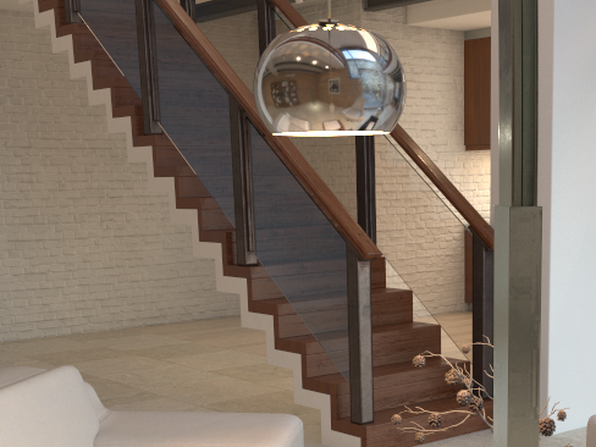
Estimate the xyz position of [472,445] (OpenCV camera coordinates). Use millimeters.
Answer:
(919, 1163, 5515)

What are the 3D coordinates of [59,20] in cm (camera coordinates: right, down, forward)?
(-161, -135, 790)

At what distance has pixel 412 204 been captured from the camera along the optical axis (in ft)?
21.0

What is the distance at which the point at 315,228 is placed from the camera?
224 inches

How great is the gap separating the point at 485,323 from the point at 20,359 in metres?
4.50

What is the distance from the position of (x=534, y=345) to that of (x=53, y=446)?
11.0 feet

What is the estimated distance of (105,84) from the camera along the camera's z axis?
7390 mm

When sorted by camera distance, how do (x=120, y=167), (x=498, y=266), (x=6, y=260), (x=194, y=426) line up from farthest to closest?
(x=120, y=167) → (x=6, y=260) → (x=194, y=426) → (x=498, y=266)

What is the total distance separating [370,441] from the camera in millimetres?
5363

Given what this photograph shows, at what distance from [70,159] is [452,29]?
392 cm

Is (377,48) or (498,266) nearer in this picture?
(498,266)

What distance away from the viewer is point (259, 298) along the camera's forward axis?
616cm

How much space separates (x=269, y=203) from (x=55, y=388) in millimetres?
2456

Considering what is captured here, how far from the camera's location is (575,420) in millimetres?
5788

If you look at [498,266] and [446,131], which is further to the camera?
[446,131]

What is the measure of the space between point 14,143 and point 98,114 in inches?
34.1

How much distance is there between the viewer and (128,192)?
10.7m

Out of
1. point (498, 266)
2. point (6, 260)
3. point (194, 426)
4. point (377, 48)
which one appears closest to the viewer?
point (498, 266)

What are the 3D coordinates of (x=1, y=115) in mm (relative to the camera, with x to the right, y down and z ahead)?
(-2574, -896, 9987)

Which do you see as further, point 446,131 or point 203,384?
point 446,131

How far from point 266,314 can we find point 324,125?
3.89 m

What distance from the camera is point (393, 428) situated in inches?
215

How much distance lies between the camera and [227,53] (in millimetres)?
7924
